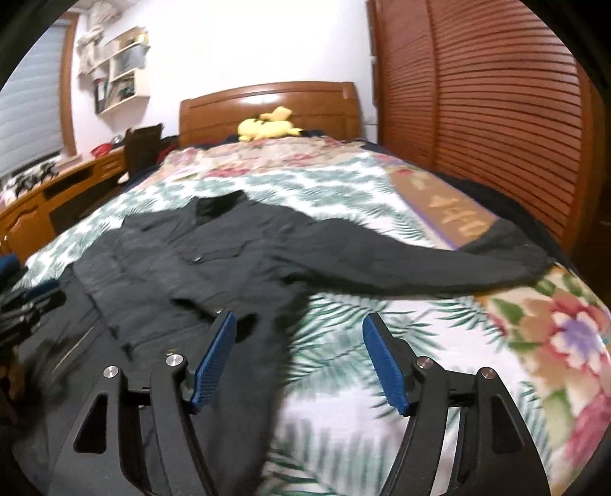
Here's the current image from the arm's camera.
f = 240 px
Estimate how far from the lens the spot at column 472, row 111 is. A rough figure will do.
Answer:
48 centimeters
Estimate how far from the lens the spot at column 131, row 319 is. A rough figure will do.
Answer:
21 centimeters
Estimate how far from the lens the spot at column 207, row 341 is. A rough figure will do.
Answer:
8 centimeters
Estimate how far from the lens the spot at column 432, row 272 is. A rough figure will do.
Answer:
25 centimeters
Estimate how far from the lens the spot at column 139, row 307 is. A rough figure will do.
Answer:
23 centimeters
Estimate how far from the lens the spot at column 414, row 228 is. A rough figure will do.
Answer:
38 centimeters
